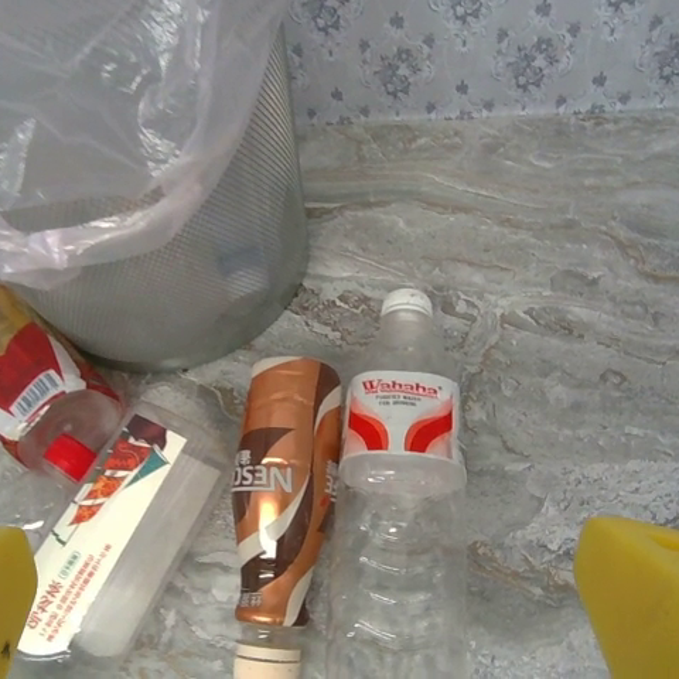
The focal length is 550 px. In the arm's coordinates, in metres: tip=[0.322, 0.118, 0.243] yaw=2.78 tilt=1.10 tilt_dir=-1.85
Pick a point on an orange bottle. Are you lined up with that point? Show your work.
Orange bottle: pixel (14, 368)
Spot straight below the gripper: below the image
Offset right in the image ≈ -0.201 m
Offset up in the image ≈ 0.162 m
Image right, in the arm's axes = (cos(yaw), sin(yaw)) = (cos(2.78), sin(2.78)) = (-0.935, 0.354)
Image up, in the arm's axes = (-sin(yaw), cos(yaw)) = (-0.354, -0.935)
Move = offset right × image right + offset up × image up = -0.201 × (-0.935, 0.354) + 0.162 × (-0.354, -0.935) = (0.131, -0.223) m
Target = tip + move = (0.322, 0.118) + (0.131, -0.223) = (0.453, -0.105) m
Distance to move = √(0.131² + (-0.223)²) = 0.259 m
Lined up (within 0.02 m)? 0.259 ≥ 0.02, so no
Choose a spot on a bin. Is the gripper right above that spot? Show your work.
Bin: pixel (197, 269)
Spot straight below the gripper: below the image
Offset right in the image ≈ -0.078 m
Offset up in the image ≈ 0.192 m
Image right, in the arm's axes = (cos(yaw), sin(yaw)) = (cos(2.78), sin(2.78)) = (-0.935, 0.354)
Image up, in the arm's axes = (-sin(yaw), cos(yaw)) = (-0.354, -0.935)
Move = offset right × image right + offset up × image up = -0.078 × (-0.935, 0.354) + 0.192 × (-0.354, -0.935) = (0.005, -0.207) m
Target = tip + move = (0.322, 0.118) + (0.005, -0.207) = (0.327, -0.089) m
Distance to move = √(0.005² + (-0.207)²) = 0.207 m
Lined up (within 0.02 m)? 0.207 ≥ 0.02, so no
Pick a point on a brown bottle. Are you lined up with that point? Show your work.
Brown bottle: pixel (286, 488)
Spot straight below the gripper: below the image
Offset right in the image ≈ -0.036 m
Offset up in the image ≈ 0.079 m
Image right, in the arm's axes = (cos(yaw), sin(yaw)) = (cos(2.78), sin(2.78)) = (-0.935, 0.354)
Image up, in the arm's axes = (-sin(yaw), cos(yaw)) = (-0.354, -0.935)
Move = offset right × image right + offset up × image up = -0.036 × (-0.935, 0.354) + 0.079 × (-0.354, -0.935) = (0.006, -0.087) m
Target = tip + move = (0.322, 0.118) + (0.006, -0.087) = (0.328, 0.031) m
Distance to move = √(0.006² + (-0.087)²) = 0.087 m
Lined up (within 0.02 m)? 0.087 ≥ 0.02, so no
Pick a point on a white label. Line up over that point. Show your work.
White label: pixel (120, 538)
Spot straight below the gripper: below the image
Offset right in the image ≈ -0.116 m
Offset up in the image ≈ 0.057 m
Image right, in the arm's axes = (cos(yaw), sin(yaw)) = (cos(2.78), sin(2.78)) = (-0.935, 0.354)
Image up, in the arm's axes = (-sin(yaw), cos(yaw)) = (-0.354, -0.935)
Move = offset right × image right + offset up × image up = -0.116 × (-0.935, 0.354) + 0.057 × (-0.354, -0.935) = (0.088, -0.094) m
Target = tip + move = (0.322, 0.118) + (0.088, -0.094) = (0.410, 0.024) m
Distance to move = √(0.088² + (-0.094)²) = 0.129 m
Lined up to begin with (within 0.02 m)? 0.129 ≥ 0.02, so no
